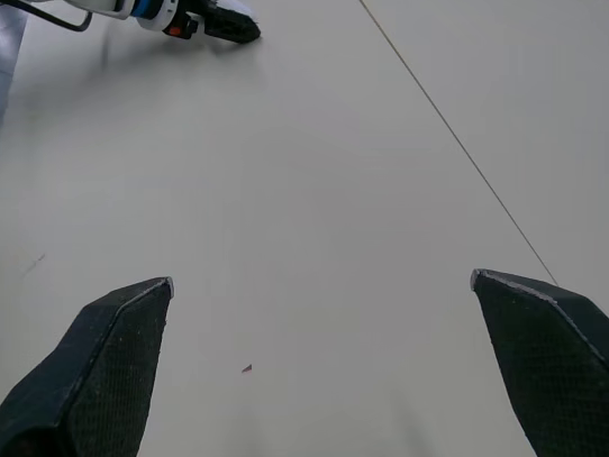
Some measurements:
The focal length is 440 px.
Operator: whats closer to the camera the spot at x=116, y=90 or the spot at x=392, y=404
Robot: That would be the spot at x=392, y=404.
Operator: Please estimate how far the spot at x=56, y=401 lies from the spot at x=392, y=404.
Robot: About 208 mm, straight-line.
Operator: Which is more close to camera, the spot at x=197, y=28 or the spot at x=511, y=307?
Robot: It's the spot at x=511, y=307.
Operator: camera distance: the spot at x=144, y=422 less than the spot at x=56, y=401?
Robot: no
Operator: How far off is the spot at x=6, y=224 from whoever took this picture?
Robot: The spot at x=6, y=224 sits about 278 mm away.
